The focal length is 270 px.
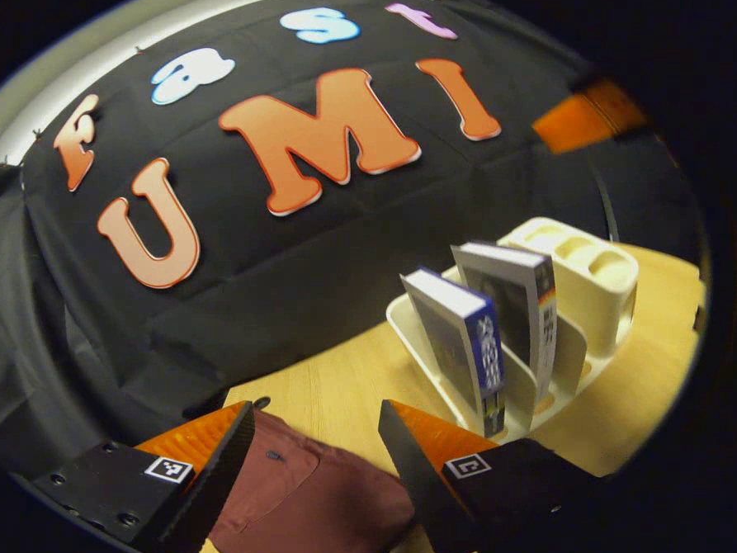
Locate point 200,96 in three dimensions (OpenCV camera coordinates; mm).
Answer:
(-339, -473, 367)

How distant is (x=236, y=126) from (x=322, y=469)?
28.40 inches

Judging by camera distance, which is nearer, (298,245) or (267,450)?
(267,450)

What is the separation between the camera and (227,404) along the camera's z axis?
1.989ft

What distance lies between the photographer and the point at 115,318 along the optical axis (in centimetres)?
47.4

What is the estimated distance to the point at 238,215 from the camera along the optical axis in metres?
0.497

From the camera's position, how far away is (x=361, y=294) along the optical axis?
669mm

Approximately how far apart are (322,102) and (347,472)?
755 mm

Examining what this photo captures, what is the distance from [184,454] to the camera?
61 millimetres

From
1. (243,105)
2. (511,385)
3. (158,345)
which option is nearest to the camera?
(511,385)

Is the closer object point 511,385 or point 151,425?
point 511,385

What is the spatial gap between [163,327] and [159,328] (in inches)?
0.68

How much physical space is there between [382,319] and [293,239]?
1.147ft

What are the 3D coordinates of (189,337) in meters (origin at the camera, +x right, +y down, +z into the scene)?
(-0.470, 0.190, 0.567)

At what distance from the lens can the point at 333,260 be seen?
0.605 metres

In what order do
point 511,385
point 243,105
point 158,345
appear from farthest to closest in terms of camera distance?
point 158,345
point 243,105
point 511,385

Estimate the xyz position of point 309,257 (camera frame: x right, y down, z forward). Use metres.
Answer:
(-0.133, -0.048, 0.584)

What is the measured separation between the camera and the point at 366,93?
0.454 metres

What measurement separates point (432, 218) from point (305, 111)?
0.407m

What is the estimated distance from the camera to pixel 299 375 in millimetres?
647

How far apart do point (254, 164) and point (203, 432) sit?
1.794 feet

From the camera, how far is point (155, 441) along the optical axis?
62 millimetres
